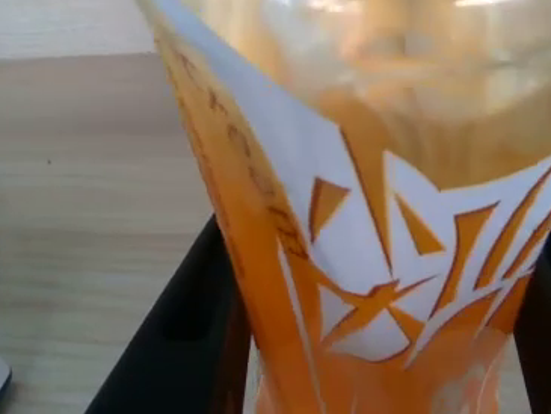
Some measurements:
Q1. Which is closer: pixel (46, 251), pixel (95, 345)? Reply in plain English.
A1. Of pixel (46, 251) and pixel (95, 345), the shallower in depth is pixel (95, 345).

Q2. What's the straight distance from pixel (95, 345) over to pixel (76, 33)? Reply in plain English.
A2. The vector from pixel (95, 345) to pixel (76, 33) has a length of 32.6 centimetres.

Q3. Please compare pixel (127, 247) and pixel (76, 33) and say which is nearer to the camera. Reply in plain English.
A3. Looking at pixel (127, 247) and pixel (76, 33), the camera sits closer to pixel (127, 247).

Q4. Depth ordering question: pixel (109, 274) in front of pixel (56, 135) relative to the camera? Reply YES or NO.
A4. YES.

